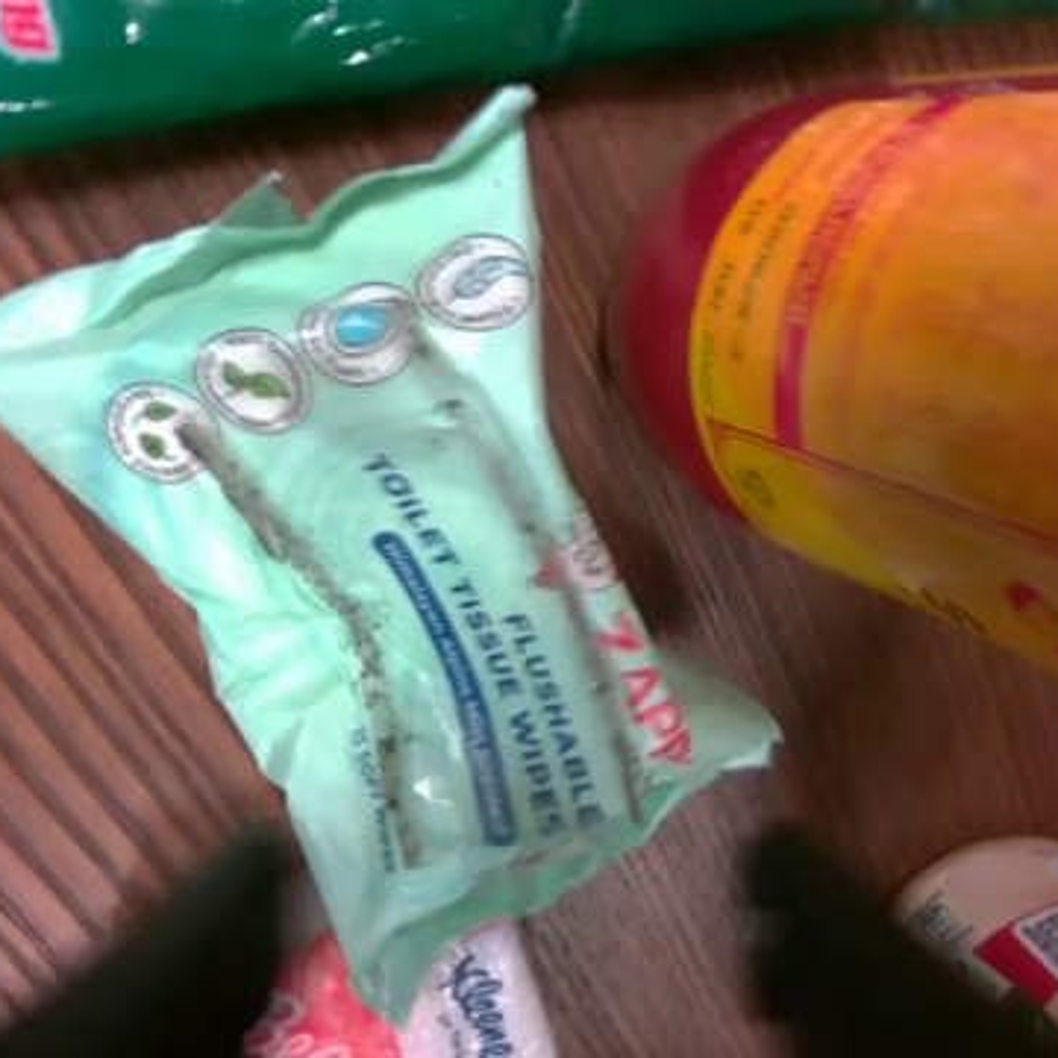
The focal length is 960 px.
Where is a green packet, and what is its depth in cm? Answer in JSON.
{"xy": [268, 383], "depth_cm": 11.7}
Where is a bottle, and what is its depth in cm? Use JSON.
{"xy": [1038, 327], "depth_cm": 7.4}
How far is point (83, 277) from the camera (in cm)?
12.4
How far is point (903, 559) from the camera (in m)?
0.10
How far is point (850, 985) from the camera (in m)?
0.07
